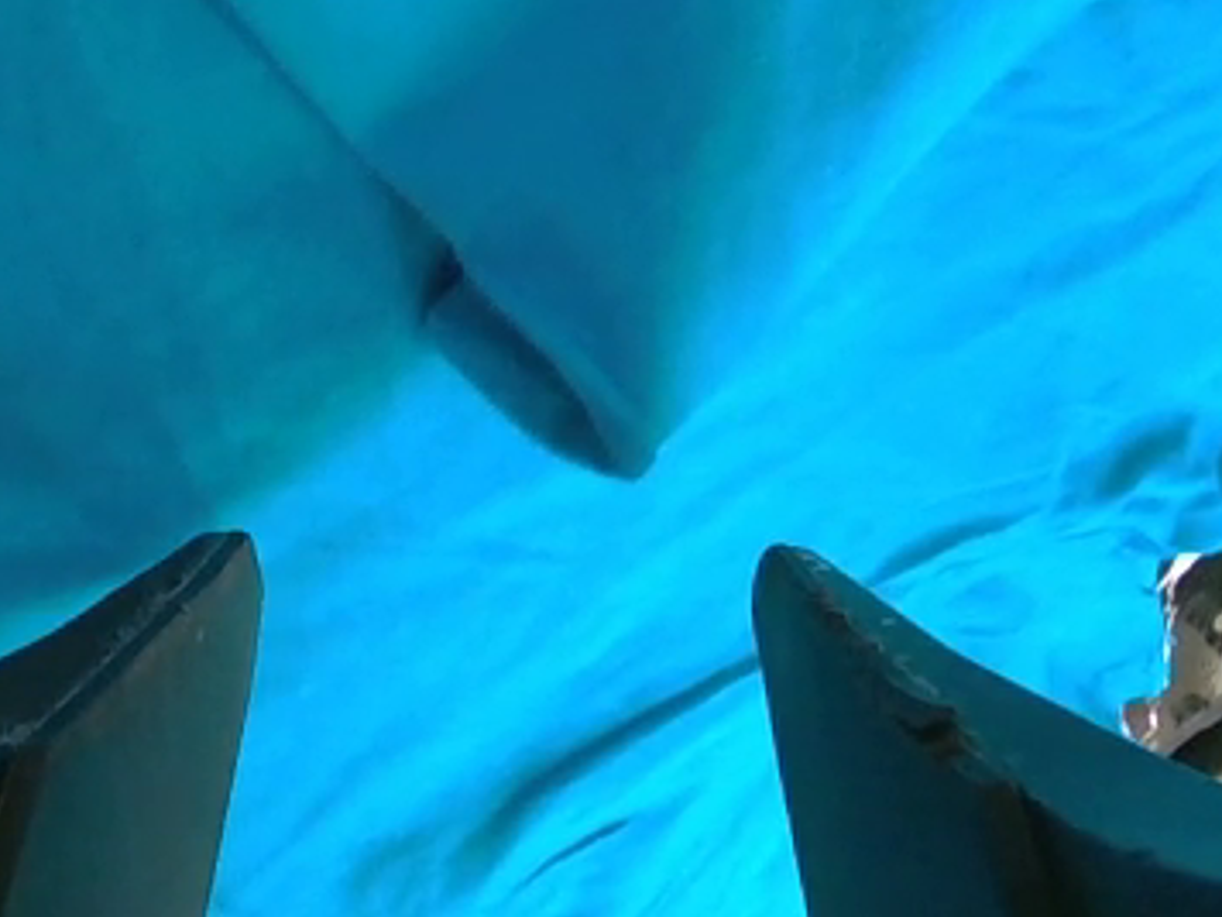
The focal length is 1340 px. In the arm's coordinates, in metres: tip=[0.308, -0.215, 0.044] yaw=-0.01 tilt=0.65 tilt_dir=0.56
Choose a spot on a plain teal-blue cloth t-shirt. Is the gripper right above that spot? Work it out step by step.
Plain teal-blue cloth t-shirt: at (530, 101)
Where the gripper would land: (378, 453)
Offset right in the image ≈ 0.014 m
Offset up in the image ≈ 0.047 m
Image right, in the arm's axes = (cos(yaw), sin(yaw)) = (cos(-0.01), sin(-0.01)) = (1.000, -0.010)
Image up, in the arm's axes = (-sin(yaw), cos(yaw)) = (0.010, 1.000)
Move = offset right × image right + offset up × image up = 0.014 × (1.000, -0.010) + 0.047 × (0.010, 1.000) = (0.014, 0.047) m
Target = tip + move = (0.308, -0.215) + (0.014, 0.047) = (0.322, -0.168) m
Length of the move = √(0.014² + 0.047²) = 0.049 m
Lined up (within 0.02 m)? 0.049 ≥ 0.02, so no
